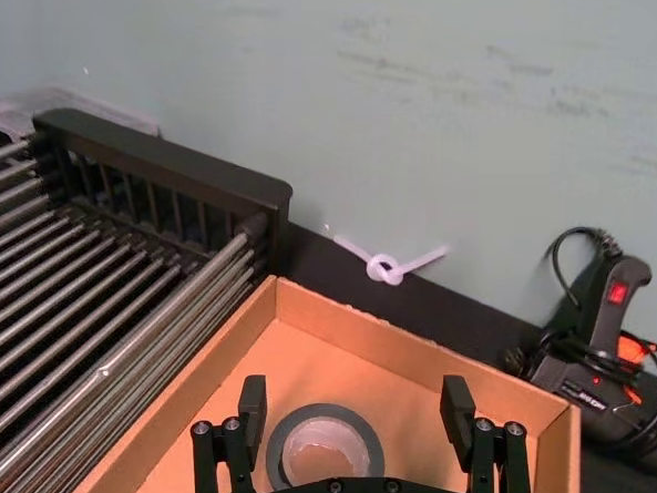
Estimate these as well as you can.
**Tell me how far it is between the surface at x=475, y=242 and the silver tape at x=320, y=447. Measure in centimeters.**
18.2

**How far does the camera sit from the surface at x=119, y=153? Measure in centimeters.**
31.3

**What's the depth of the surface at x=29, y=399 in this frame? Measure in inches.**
9.3

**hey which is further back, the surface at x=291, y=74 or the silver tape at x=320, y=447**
surface at x=291, y=74

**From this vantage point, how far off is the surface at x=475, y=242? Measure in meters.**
0.324

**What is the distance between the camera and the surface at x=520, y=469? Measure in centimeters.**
13.9

